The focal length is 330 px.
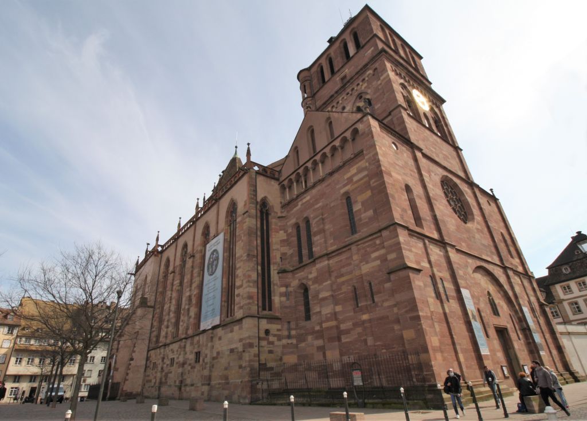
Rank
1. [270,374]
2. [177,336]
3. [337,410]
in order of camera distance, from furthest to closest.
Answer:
[177,336]
[270,374]
[337,410]

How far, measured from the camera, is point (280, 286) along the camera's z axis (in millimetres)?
18328

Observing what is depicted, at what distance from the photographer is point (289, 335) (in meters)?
17.2

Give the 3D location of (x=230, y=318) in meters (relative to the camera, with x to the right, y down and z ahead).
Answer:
(-3.53, 6.08, 18.75)

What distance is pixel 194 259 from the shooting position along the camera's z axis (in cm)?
2736

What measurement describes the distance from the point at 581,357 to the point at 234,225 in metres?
23.7

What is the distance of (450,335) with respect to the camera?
1233 centimetres

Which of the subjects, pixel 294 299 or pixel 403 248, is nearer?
pixel 403 248

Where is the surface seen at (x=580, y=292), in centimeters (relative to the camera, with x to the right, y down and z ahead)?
(3421, 979, 3966)

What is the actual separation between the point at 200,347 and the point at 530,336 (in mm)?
18513

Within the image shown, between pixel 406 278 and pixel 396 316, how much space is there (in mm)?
1448

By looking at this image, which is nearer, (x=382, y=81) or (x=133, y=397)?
(x=382, y=81)

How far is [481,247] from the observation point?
1873cm

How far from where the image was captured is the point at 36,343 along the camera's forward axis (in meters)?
44.0

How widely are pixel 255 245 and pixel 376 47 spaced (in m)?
17.3

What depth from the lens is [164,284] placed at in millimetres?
33156

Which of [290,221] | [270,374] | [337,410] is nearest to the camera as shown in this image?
[337,410]

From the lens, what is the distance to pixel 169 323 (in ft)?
91.8

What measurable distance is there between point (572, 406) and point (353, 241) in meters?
8.66

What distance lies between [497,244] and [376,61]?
1481cm

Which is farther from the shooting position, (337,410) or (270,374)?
(270,374)

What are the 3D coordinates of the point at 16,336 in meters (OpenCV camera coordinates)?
(-36.44, 16.62, 43.81)

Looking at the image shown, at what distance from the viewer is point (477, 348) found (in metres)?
13.0
